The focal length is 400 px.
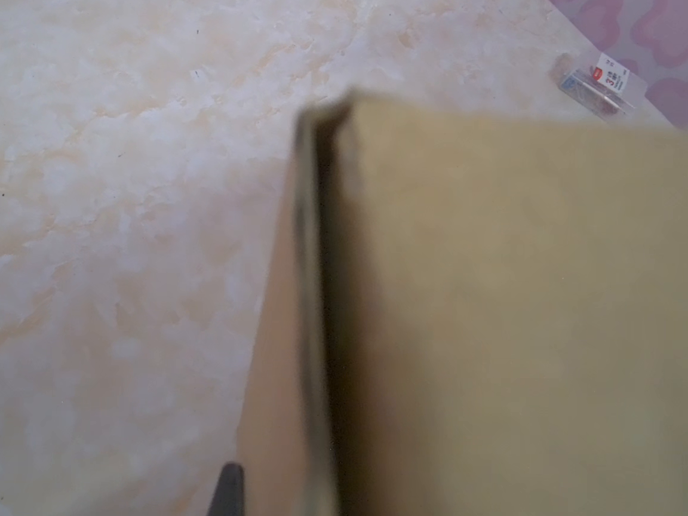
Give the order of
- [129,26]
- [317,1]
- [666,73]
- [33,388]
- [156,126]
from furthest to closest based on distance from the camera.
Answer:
[666,73], [317,1], [129,26], [156,126], [33,388]

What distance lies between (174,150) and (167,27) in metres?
0.125

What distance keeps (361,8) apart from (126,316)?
372mm

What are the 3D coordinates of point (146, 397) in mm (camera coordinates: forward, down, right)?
(212, 75, -113)

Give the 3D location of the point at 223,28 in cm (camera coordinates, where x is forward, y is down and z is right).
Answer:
(34.8, -19.4, -11.0)

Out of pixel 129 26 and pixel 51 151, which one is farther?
pixel 129 26

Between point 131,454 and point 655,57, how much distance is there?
68.0 centimetres

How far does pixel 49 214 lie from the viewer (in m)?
0.226

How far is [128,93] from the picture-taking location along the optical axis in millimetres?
284

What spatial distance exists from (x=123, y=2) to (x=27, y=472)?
0.346 m

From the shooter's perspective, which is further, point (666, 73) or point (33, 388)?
point (666, 73)

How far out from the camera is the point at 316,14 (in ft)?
1.317

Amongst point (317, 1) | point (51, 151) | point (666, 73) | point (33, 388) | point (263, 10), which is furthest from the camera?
point (666, 73)

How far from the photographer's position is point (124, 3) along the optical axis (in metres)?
0.317

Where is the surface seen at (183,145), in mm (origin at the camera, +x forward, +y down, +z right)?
(285, -80, -122)

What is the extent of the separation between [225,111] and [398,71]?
182 mm

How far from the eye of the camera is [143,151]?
27.0 centimetres

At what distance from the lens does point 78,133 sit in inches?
10.05

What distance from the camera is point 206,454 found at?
21.5 centimetres

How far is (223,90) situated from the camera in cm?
32.0

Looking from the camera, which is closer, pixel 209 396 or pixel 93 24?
pixel 209 396

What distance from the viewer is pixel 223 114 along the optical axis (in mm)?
311

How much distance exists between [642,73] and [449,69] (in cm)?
29.1
